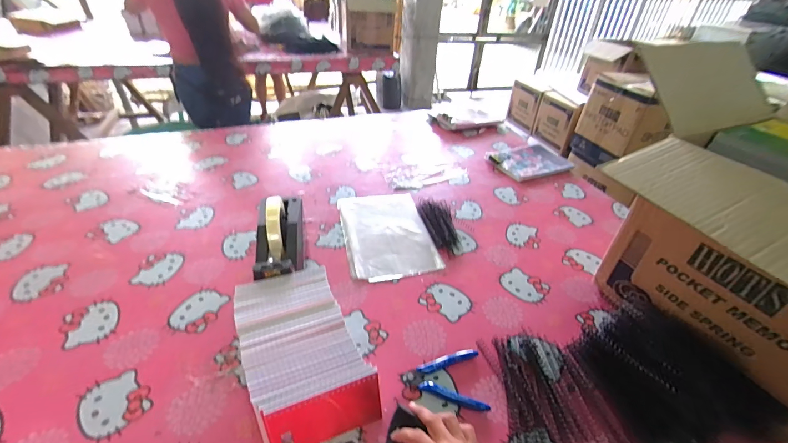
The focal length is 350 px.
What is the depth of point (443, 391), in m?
0.494
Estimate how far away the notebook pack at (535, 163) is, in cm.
103.6
